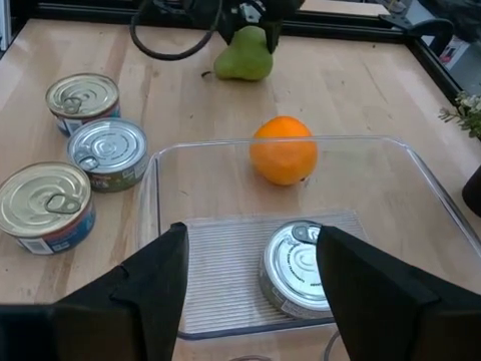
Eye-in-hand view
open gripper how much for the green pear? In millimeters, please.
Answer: 71 mm
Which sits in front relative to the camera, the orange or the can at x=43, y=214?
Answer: the can
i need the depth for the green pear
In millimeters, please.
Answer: 468 mm
